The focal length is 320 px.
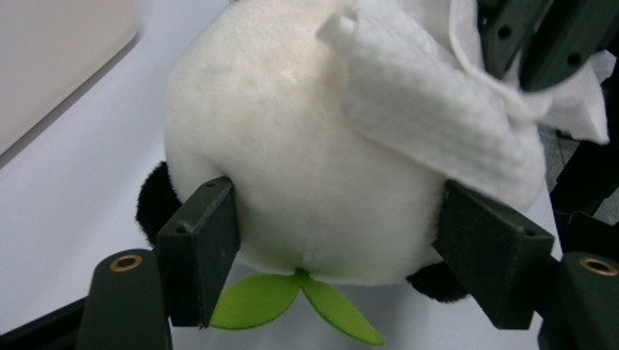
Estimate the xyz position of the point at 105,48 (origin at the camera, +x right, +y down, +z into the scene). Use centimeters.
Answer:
(-16.0, -10.0, 24.8)

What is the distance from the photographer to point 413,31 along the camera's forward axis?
0.084 metres

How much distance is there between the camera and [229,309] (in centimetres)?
8.8

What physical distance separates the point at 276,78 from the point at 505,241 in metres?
0.073

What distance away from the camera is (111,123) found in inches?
8.83

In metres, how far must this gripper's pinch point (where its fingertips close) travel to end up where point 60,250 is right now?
0.159

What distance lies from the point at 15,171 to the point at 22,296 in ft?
0.291

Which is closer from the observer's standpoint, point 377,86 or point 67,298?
point 377,86

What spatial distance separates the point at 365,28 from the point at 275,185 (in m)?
0.046

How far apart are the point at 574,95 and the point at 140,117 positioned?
9.54 inches

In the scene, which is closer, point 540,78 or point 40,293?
point 540,78

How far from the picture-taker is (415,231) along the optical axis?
0.290 feet

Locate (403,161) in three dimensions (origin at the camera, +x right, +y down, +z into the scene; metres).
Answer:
(0.023, -0.003, 0.077)

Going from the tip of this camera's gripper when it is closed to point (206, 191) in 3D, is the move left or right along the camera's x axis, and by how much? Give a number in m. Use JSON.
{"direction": "left", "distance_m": 0.037}

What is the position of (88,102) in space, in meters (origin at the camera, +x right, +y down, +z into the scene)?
(-0.166, -0.054, 0.236)

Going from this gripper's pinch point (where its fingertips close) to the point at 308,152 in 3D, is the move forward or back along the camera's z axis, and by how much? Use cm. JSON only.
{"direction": "back", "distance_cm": 1.9}

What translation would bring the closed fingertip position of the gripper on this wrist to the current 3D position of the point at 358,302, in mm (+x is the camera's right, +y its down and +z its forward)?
(15, 56, 43)

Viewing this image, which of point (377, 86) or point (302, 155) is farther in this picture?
point (302, 155)

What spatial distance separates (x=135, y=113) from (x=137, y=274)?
0.667 ft

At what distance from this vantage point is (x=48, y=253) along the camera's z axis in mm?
170

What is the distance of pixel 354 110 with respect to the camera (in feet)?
0.231

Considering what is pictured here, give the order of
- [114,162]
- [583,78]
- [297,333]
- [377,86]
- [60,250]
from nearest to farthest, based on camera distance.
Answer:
[377,86] → [583,78] → [297,333] → [60,250] → [114,162]

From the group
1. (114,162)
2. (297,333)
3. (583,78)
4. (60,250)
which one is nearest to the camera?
(583,78)

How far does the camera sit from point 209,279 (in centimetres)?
7.4

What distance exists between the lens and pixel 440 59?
0.267ft

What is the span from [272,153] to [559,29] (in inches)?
3.20

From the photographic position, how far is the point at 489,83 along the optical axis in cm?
8.1
